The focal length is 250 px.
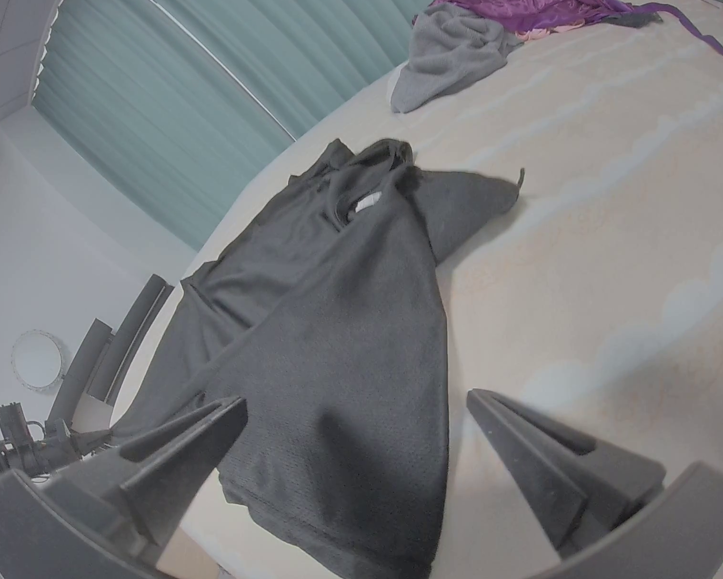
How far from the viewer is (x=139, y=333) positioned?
159.8 centimetres

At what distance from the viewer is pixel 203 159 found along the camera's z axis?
1514mm

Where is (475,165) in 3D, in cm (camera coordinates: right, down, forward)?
(8.0, -8.5, 15.1)

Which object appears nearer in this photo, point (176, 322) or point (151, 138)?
point (176, 322)

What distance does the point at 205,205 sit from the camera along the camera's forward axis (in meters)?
1.844

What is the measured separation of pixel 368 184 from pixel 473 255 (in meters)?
0.149

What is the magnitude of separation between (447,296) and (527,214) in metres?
0.059

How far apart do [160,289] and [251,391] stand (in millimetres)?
2467

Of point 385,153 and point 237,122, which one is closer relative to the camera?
point 385,153

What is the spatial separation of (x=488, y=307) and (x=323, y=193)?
252mm

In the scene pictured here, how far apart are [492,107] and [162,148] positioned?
2.266 metres

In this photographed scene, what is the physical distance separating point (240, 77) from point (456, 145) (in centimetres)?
170.0

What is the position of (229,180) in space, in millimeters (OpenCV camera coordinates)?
(-1026, -843, 1671)

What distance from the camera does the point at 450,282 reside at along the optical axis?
4.51 inches

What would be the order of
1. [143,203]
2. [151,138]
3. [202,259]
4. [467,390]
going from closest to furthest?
[467,390] < [202,259] < [151,138] < [143,203]

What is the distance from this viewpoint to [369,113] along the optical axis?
451 mm

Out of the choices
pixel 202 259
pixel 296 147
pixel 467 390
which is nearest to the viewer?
pixel 467 390

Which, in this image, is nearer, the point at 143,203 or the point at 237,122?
the point at 237,122

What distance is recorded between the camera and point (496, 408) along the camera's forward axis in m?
0.066

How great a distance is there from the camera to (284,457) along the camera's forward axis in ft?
0.343

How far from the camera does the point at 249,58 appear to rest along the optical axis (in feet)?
3.337

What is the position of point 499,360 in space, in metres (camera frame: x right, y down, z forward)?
(0.051, 0.026, 0.082)

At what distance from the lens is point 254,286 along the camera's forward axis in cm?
25.0
